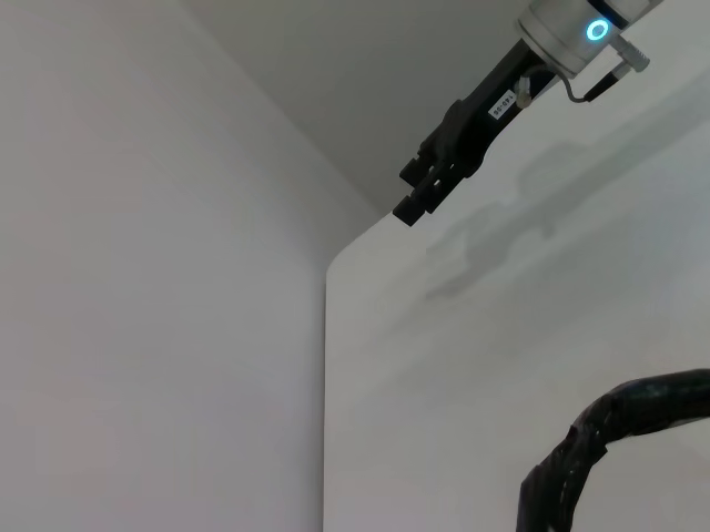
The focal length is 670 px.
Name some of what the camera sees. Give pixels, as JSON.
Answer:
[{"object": "handle", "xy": [622, 426]}]

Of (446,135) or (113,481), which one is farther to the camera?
(446,135)

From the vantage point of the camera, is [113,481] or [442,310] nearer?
[113,481]

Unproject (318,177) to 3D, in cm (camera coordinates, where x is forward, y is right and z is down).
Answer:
(92.8, -3.9, -12.6)

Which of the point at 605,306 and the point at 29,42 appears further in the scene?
the point at 29,42

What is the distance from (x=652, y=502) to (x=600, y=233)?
0.640 feet

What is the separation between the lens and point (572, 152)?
1.817ft

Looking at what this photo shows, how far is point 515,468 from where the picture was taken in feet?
1.373

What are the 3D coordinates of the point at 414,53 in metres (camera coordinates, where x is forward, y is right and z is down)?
(0.854, 0.084, -0.272)

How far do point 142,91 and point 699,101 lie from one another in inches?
19.12

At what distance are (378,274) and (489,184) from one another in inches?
5.54

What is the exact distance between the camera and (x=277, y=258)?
72.3cm

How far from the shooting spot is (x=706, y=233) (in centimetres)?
41.5

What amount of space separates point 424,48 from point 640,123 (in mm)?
394

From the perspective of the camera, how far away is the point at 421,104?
0.902 metres

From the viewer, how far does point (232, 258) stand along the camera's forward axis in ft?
2.121

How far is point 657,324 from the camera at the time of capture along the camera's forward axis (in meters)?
0.404

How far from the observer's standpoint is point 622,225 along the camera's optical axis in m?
0.467
